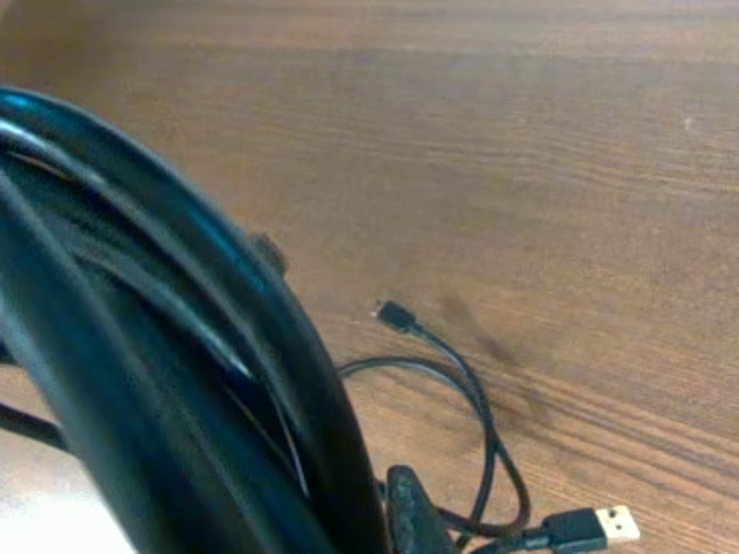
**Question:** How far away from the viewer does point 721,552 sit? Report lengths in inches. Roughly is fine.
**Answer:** approximately 13 inches

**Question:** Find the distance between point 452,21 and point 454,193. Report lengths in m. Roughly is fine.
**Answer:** approximately 0.17 metres

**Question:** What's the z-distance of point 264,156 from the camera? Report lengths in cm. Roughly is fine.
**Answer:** approximately 58 centimetres

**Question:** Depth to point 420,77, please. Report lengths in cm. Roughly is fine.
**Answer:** approximately 54 centimetres

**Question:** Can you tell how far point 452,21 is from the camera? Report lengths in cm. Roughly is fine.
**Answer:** approximately 55 centimetres

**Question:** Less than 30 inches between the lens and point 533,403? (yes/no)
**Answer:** yes

